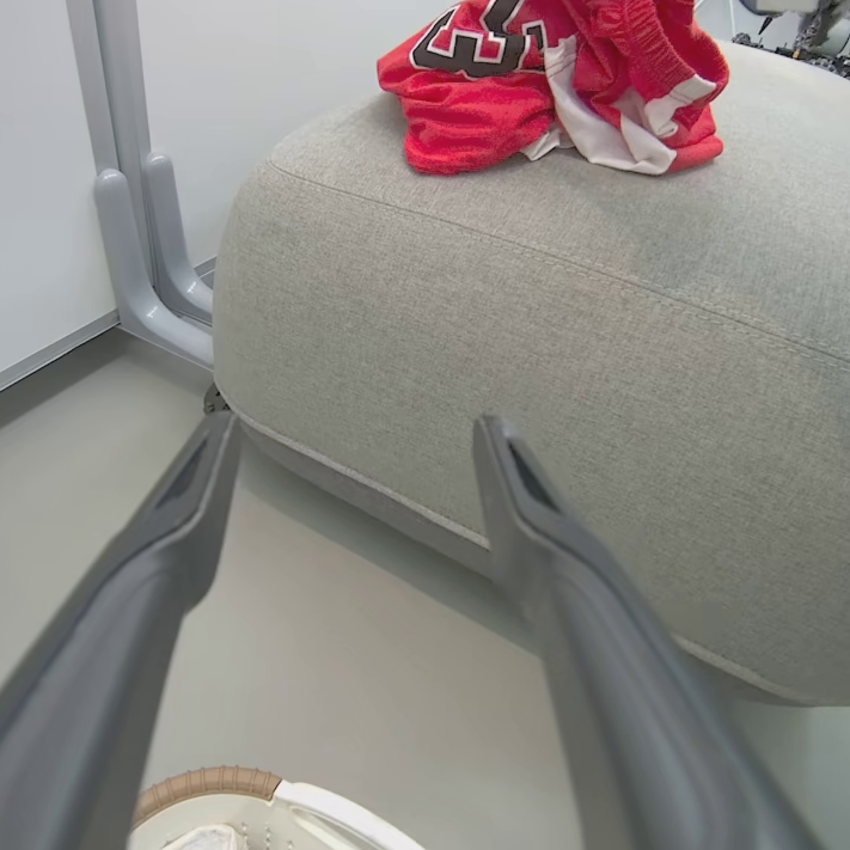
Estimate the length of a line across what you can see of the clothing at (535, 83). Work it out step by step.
True size ≈ 21.3 cm
Edges: (379, 83), (728, 83)
Apparent size = 728 - 379 = 349 px
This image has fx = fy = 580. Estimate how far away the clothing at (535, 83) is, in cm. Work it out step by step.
Distance = focal length * true size / apparent size = 580 * 21.3 / 349 = 35.4 cm
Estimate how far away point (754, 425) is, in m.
0.303
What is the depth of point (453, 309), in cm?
36.1
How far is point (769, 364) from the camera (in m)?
0.299
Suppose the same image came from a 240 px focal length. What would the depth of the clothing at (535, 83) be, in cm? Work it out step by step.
Distance = focal length * true size / apparent size = 240 * 21.3 / 349 = 14.6 cm
